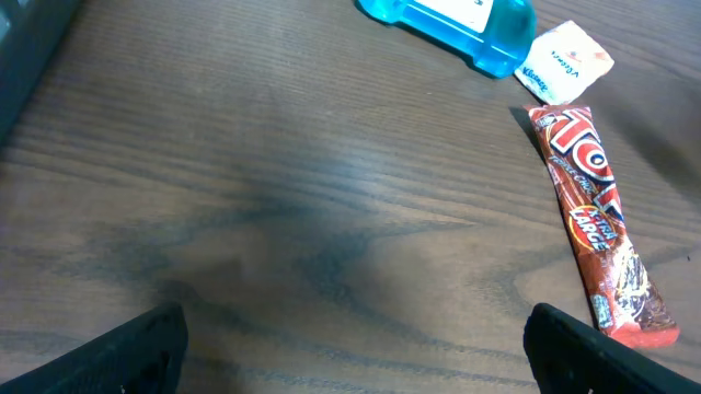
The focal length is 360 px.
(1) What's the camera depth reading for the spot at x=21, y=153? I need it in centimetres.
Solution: Approximately 17.0 centimeters.
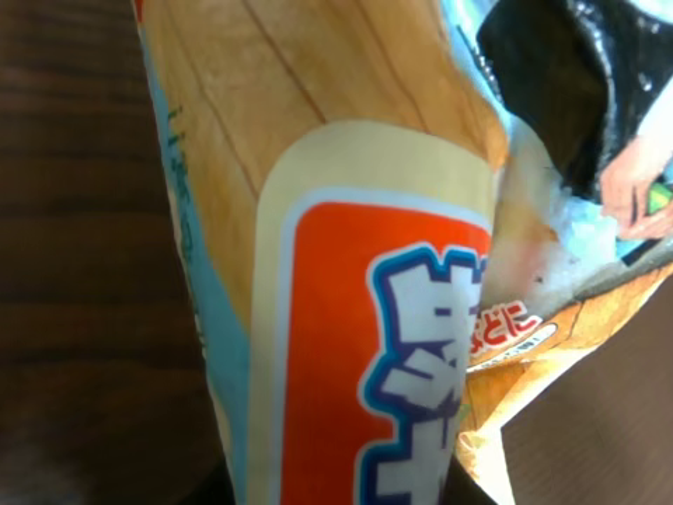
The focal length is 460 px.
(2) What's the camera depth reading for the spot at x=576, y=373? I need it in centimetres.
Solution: Approximately 25.6 centimeters.
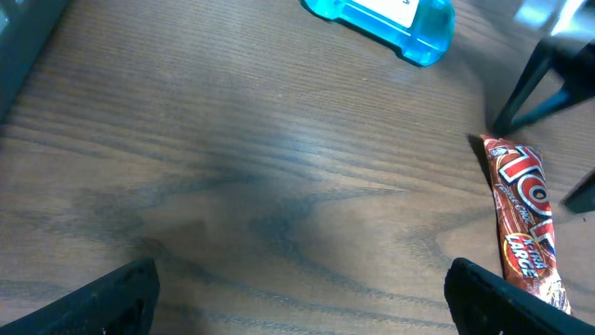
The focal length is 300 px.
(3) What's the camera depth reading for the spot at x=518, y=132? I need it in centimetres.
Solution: Approximately 28.5 centimeters.
